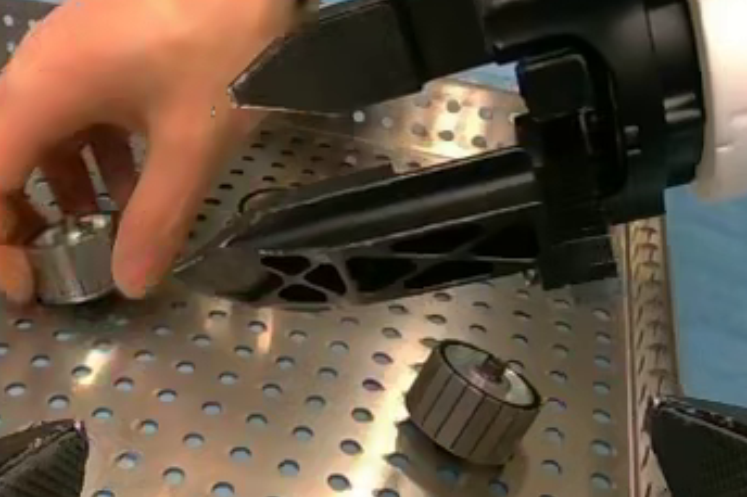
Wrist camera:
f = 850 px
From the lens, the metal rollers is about 0.28 meters away.
